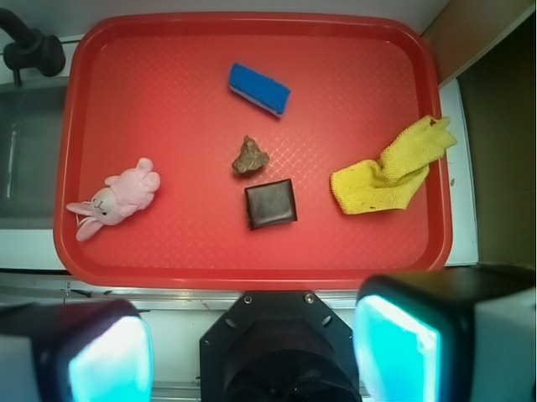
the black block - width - 50 millimetres
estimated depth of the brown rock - 295 millimetres
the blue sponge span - 72 millimetres
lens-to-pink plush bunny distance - 280 millimetres
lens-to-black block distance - 288 millimetres
